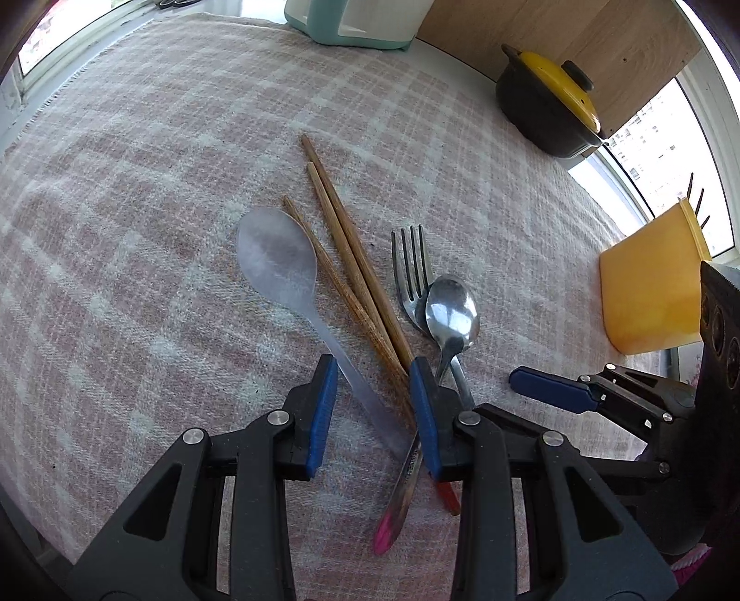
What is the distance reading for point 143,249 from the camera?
0.367 feet

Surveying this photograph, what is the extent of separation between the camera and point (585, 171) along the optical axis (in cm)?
34.5

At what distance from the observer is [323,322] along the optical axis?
0.440 feet

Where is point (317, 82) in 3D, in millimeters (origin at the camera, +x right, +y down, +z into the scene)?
(-44, -174, 187)

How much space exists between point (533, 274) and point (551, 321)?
4.0 centimetres

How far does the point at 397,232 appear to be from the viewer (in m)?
0.16

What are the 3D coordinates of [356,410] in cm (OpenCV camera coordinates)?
(-0.7, 5.6, 12.7)

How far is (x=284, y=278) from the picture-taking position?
13.4cm

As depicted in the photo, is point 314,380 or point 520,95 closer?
point 314,380

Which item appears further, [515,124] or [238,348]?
[515,124]

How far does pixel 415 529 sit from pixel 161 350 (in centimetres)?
15.8

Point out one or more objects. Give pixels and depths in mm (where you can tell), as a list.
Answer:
- translucent plastic spoon (278, 259): 135 mm
- yellow container (648, 287)
- wooden chopsticks (352, 259): 144 mm
- checked tablecloth (139, 185): 117 mm

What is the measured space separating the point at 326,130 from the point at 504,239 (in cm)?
15.1

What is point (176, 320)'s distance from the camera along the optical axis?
0.11 m

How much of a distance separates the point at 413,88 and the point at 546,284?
0.22 metres

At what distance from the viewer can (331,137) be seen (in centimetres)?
16.9

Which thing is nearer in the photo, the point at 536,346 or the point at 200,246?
the point at 200,246

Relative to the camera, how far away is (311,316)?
0.13 m
